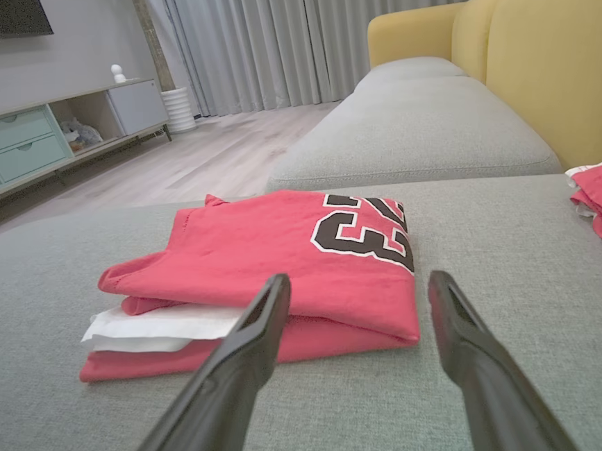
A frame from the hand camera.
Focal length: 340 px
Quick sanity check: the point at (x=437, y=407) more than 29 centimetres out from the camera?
No

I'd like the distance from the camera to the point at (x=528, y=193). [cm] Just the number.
32.7

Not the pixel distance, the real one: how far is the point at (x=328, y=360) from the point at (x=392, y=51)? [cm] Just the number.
282.6

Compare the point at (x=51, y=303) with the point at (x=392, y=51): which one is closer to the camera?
point at (x=51, y=303)

